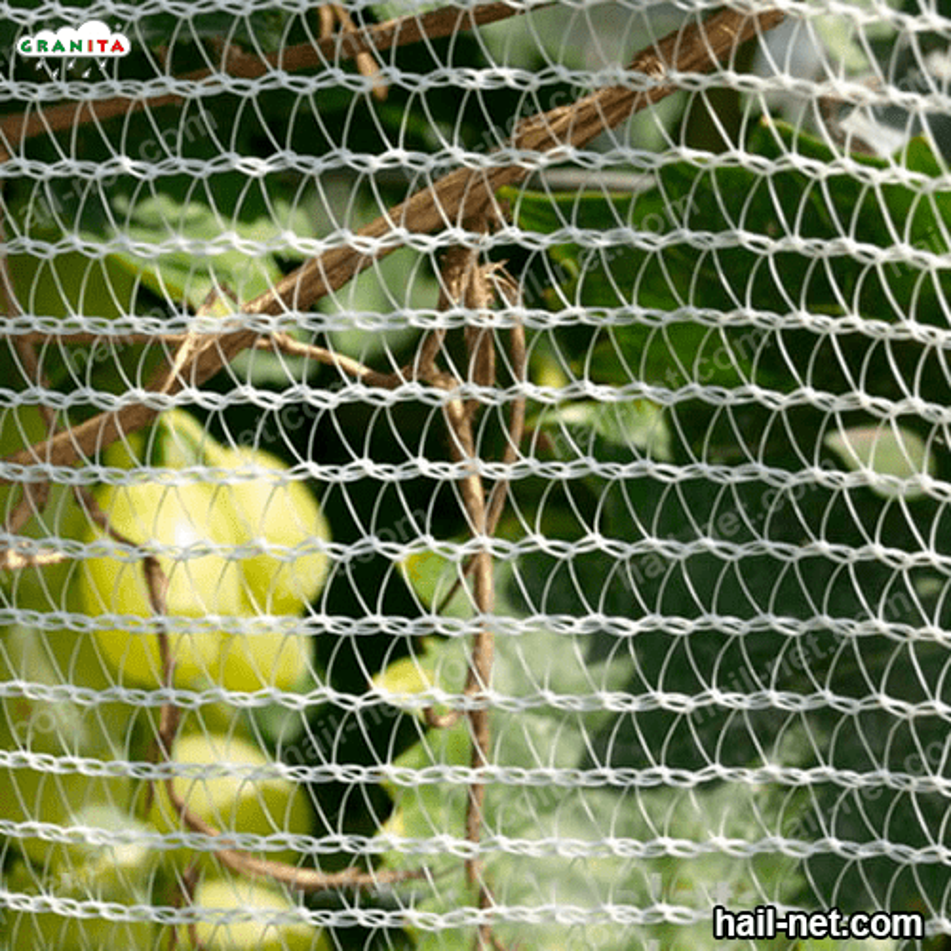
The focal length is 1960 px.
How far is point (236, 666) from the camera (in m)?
0.590
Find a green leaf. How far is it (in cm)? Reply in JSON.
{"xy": [189, 261], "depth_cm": 61.5}
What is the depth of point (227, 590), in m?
0.591
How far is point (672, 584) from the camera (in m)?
0.576
